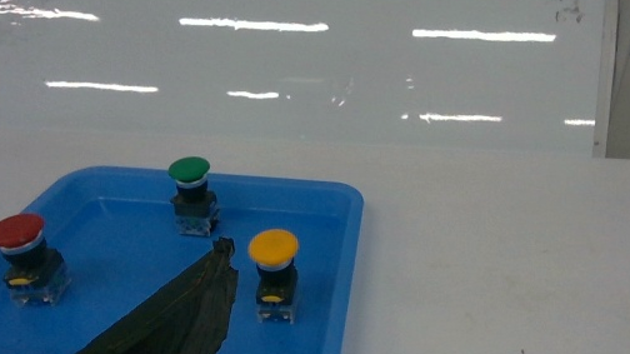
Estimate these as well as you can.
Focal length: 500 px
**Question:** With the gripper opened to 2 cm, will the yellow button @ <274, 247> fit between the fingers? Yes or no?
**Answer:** No

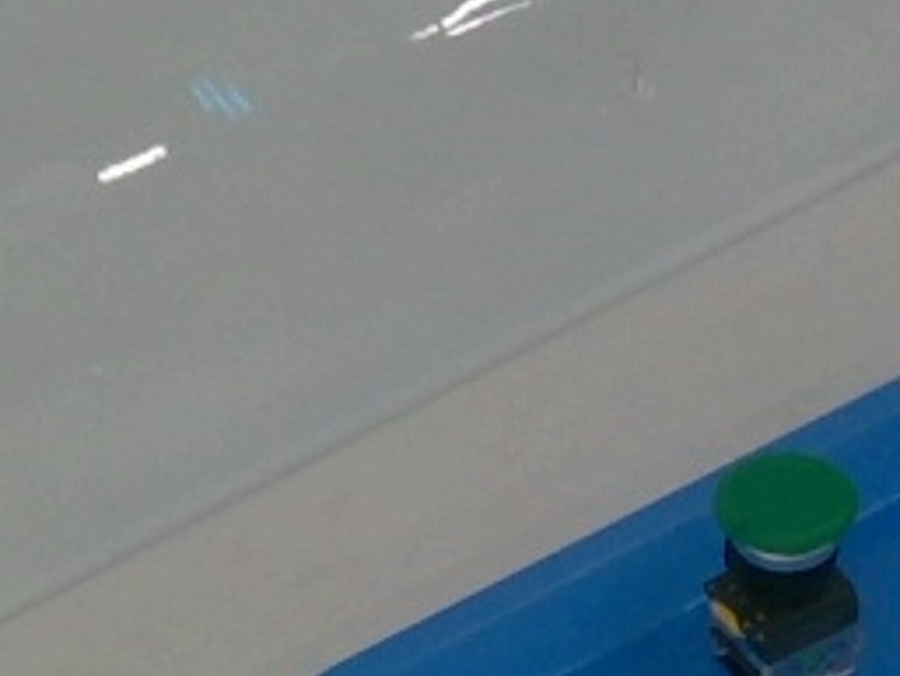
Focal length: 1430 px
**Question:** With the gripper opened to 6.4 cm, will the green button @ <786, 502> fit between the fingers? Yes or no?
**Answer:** Yes

